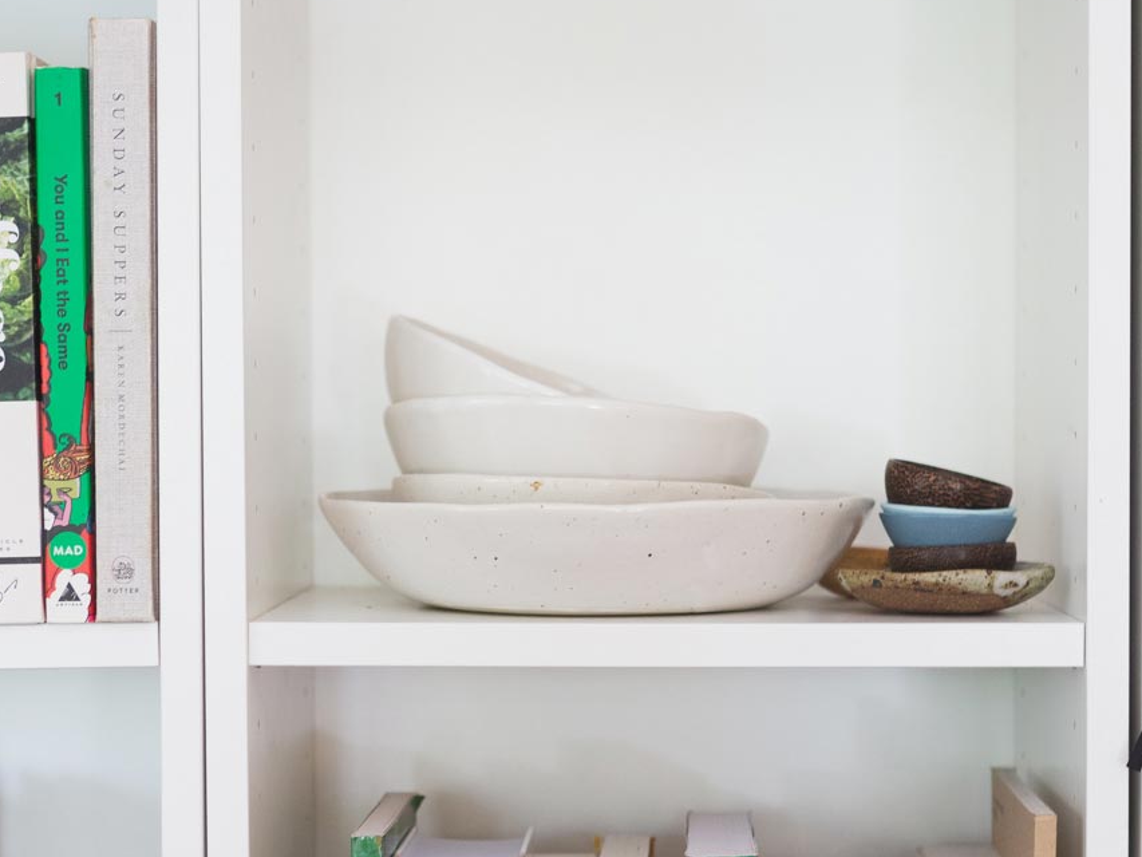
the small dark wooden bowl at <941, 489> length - 2.2 in
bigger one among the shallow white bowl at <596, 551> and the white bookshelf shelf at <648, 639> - The white bookshelf shelf
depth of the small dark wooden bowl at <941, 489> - 41.1 in
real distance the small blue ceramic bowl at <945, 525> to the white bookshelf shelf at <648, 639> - 5.8 in
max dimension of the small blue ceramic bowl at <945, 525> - 2.3 in
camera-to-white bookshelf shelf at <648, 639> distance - 39.7 in
